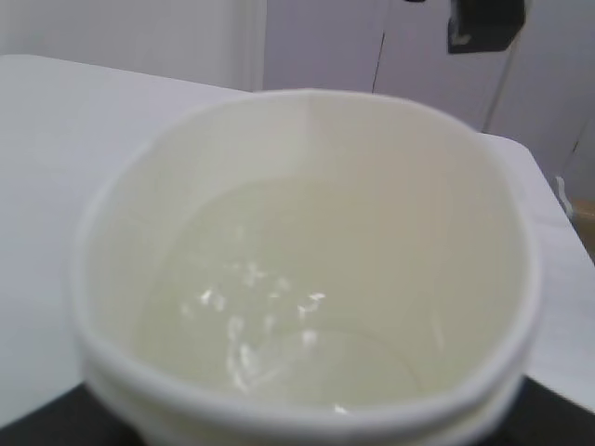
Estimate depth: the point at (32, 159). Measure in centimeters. 30.7
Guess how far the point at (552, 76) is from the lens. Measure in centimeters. 151.1
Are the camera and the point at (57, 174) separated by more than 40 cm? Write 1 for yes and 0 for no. 0
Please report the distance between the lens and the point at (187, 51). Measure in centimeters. 93.4
